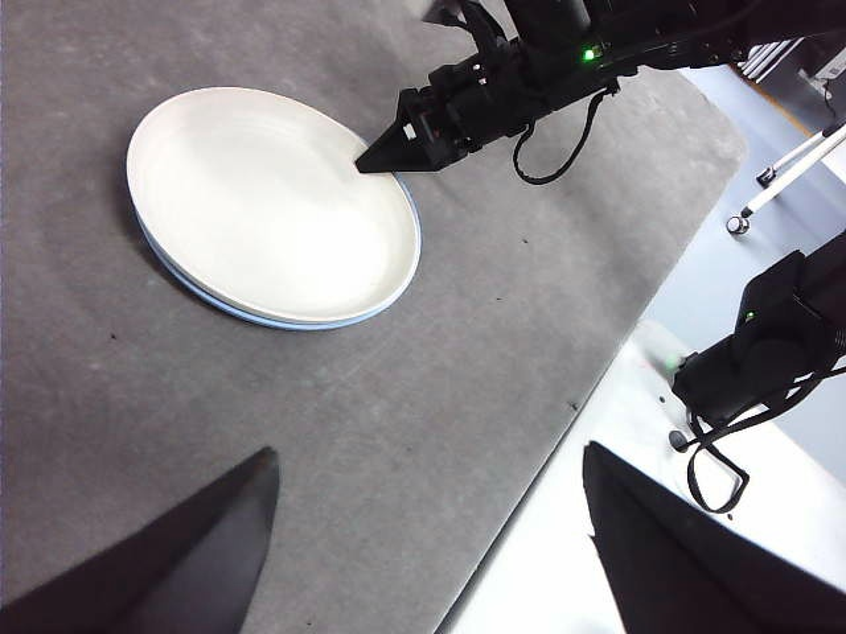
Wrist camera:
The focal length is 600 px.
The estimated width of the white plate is 203 mm.
